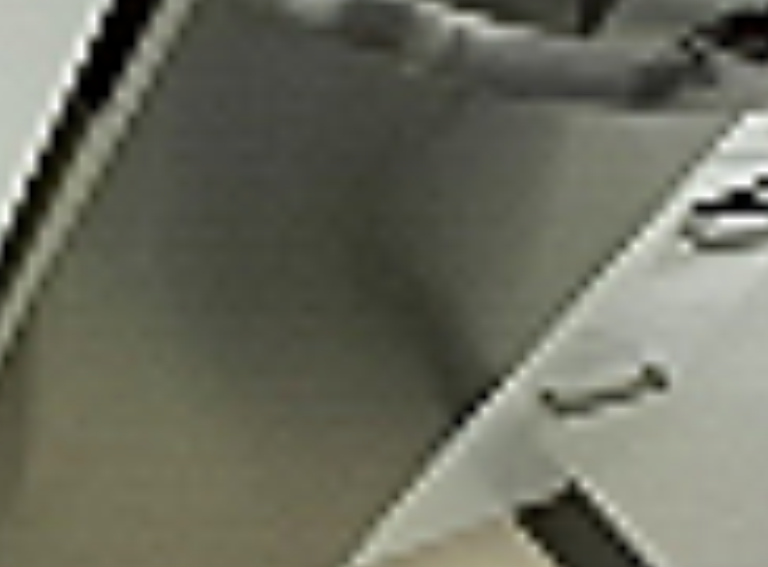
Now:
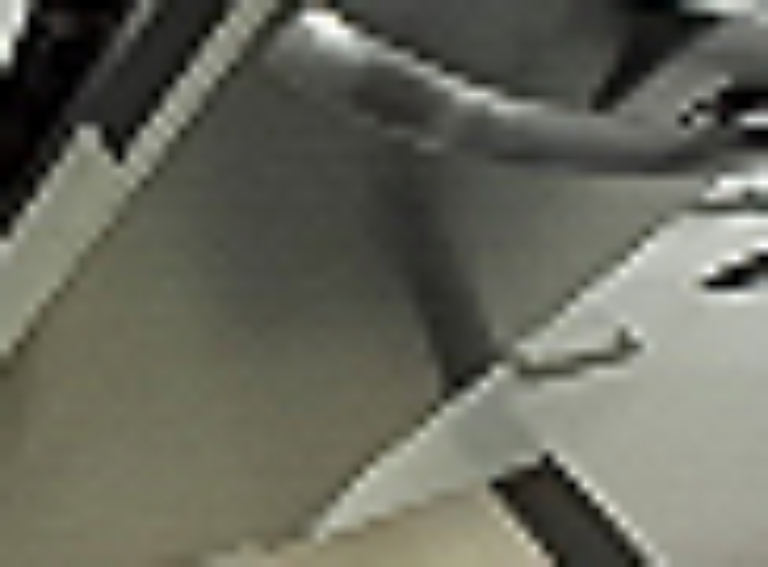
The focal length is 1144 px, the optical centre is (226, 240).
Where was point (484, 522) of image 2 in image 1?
[510, 554]
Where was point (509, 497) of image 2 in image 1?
[534, 527]
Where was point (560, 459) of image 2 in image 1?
[584, 486]
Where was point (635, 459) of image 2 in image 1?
[663, 491]
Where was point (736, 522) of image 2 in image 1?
[767, 556]
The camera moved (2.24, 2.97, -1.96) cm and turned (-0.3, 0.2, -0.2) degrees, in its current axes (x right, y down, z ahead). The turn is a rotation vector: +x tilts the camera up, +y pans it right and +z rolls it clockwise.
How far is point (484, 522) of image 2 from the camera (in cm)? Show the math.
Same point in image 1: (510, 554)
Lens distortion: small
With the camera's turn undone = (510, 554) rotated by (0.3, -0.2, 0.2) degrees = (504, 548)
Parallax in y = 548 − 522 = 26 px
Pixels from centre = 548 − 240 = 308 px
Depth = (focal length × move down − pixels from centre × move ahead) ÷ parallax = (1144 × 2.97 − 308 × (-1.96)) ÷ 26 = (3397.68 − (-603.68)) ÷ 26 = 4001.36 ÷ 26 = 153.9 cm
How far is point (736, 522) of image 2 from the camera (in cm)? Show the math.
Same point in image 1: (767, 556)
Lens distortion: small
With the camera's turn undone = (767, 556) rotated by (0.3, -0.2, 0.2) degrees = (760, 551)
Parallax in y = 551 − 522 = 29 px
Pixels from centre = 551 − 240 = 311 px
Depth = (focal length × move down − pixels from centre × move ahead) ÷ parallax = (1144 × 2.97 − 311 × (-1.96)) ÷ 29 = (3397.68 − (-609.56)) ÷ 29 = 4007.24 ÷ 29 = 138.2 cm
